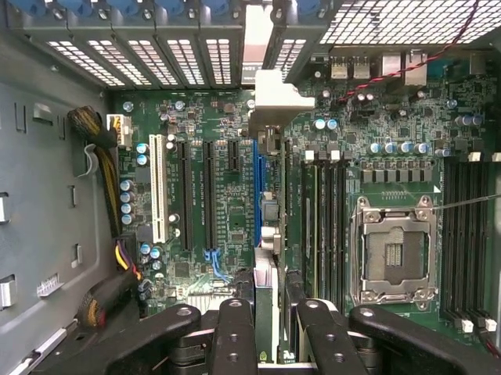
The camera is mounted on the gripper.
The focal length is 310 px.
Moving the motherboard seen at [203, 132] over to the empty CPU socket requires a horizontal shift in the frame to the right.
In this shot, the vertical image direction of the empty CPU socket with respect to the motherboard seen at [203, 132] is down.
